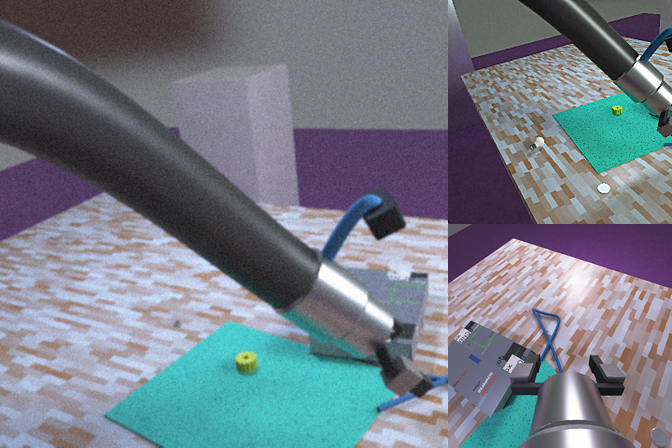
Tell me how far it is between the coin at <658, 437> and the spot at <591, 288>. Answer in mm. 337
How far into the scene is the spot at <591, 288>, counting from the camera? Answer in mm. 280
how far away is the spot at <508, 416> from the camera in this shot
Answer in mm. 173
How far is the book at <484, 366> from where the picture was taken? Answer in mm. 181
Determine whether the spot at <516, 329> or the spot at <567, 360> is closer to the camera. spot at <567, 360>
